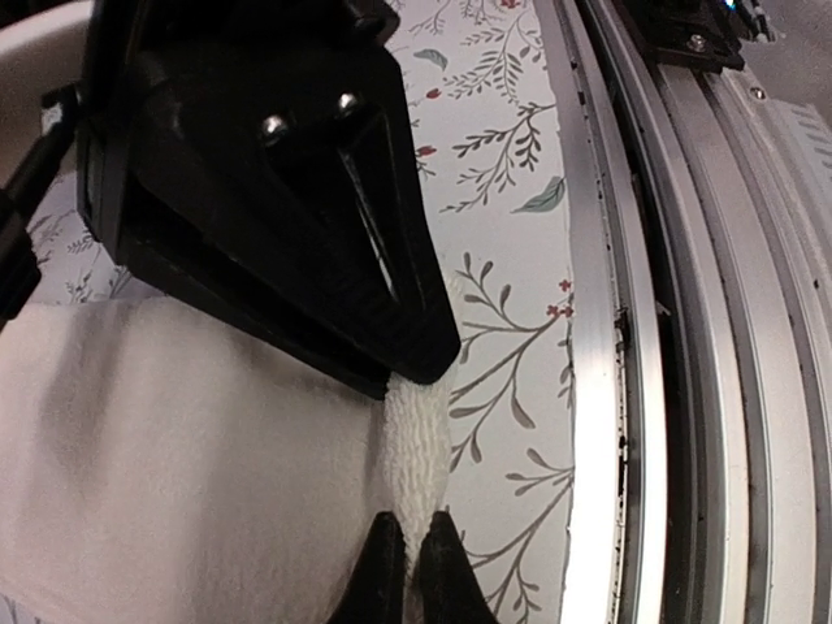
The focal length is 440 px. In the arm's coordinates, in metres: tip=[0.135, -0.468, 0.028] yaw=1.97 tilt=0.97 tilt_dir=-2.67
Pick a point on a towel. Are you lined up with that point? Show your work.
Towel: pixel (195, 477)
Spot straight below the gripper: (422, 531)
Error right in the image ≈ -0.073 m
Error up in the image ≈ 0.012 m
Image right, in the arm's axes = (cos(yaw), sin(yaw)) = (cos(1.97), sin(1.97)) = (-0.389, 0.921)
Image up, in the arm's axes = (-sin(yaw), cos(yaw)) = (-0.921, -0.389)
Move = error right × image right + error up × image up = -0.073 × (-0.389, 0.921) + 0.012 × (-0.921, -0.389) = (0.017, -0.072) m
New position = tip + move = (0.135, -0.468) + (0.017, -0.072) = (0.152, -0.540) m
Distance to move = √(0.017² + (-0.072)²) = 0.074 m
Lined up (within 0.02 m)? 0.074 ≥ 0.02, so no
